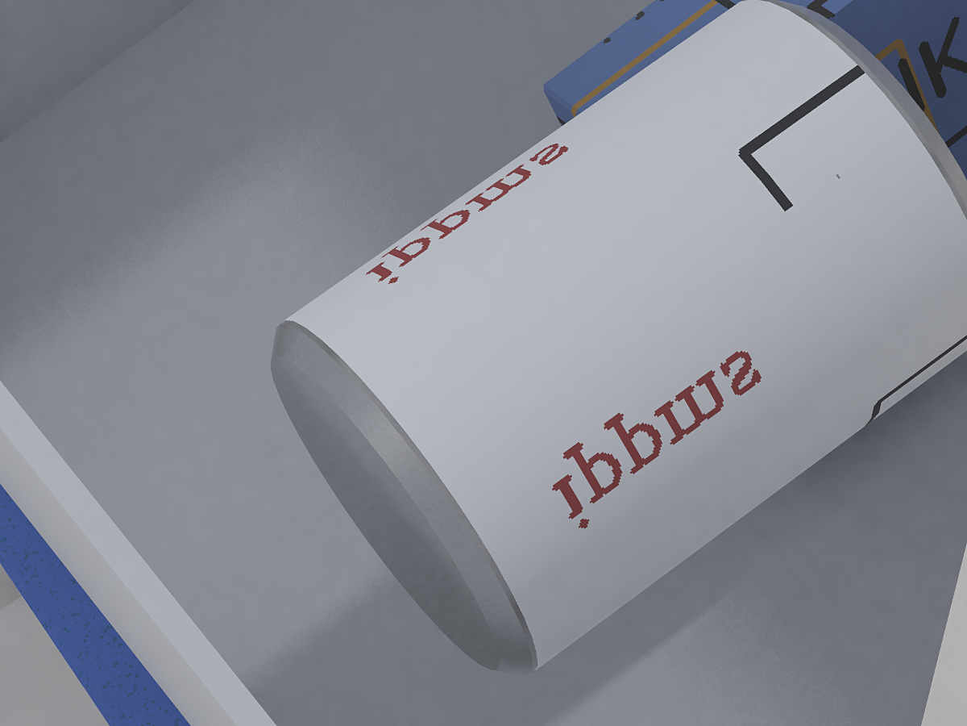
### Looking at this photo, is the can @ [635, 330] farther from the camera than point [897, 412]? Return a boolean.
False

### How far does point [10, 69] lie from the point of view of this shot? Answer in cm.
Point [10, 69] sits about 71.6 cm away.

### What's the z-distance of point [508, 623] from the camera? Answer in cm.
53.9 cm, roughly.

